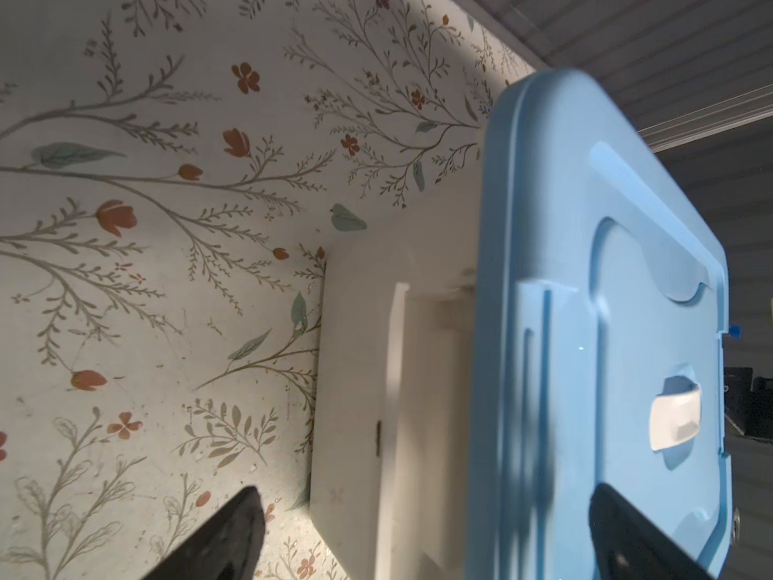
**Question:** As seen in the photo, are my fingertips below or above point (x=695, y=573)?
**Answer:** Above

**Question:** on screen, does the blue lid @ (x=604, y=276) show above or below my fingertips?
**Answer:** Above

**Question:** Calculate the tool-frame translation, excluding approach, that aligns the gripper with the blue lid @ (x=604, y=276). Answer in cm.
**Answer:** Right: 7 cm, up: 4 cm

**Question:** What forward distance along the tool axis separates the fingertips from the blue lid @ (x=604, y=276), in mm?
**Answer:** Roughly 57 mm

